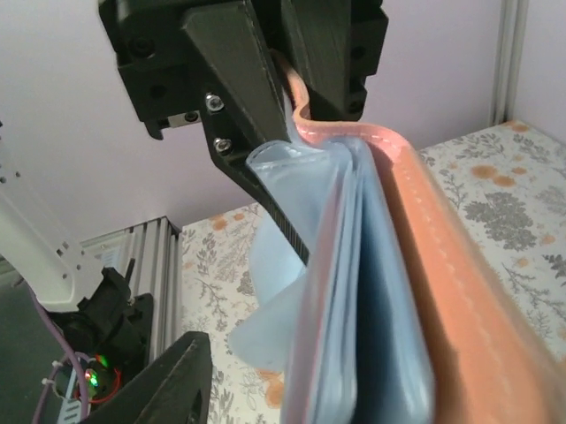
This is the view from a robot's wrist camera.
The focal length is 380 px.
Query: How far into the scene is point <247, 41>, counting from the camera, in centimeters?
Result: 11.0 cm
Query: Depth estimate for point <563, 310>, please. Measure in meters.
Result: 0.440 m
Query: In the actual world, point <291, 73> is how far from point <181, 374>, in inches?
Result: 3.4 in
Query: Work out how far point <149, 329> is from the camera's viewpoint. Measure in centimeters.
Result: 56.0 cm
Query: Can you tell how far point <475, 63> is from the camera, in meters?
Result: 0.718 m
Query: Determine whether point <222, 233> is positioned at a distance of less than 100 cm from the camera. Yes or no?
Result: yes
